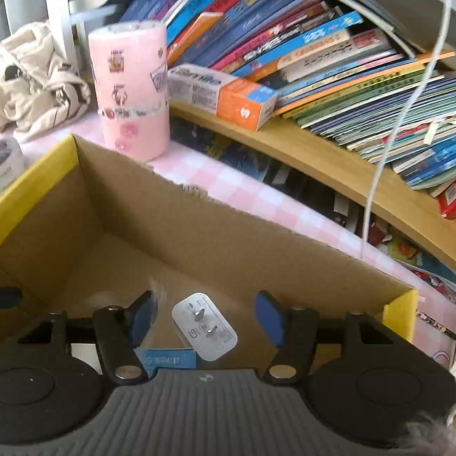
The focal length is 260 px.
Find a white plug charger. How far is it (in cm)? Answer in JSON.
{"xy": [205, 326], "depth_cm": 20.8}
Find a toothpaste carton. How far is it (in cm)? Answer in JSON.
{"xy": [221, 93], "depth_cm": 28.3}
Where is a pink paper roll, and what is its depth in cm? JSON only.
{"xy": [129, 88], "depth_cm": 22.5}
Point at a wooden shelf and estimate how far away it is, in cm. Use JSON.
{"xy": [319, 154], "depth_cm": 28.3}
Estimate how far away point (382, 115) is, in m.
0.23
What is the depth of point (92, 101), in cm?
37.1
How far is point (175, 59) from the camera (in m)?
0.33
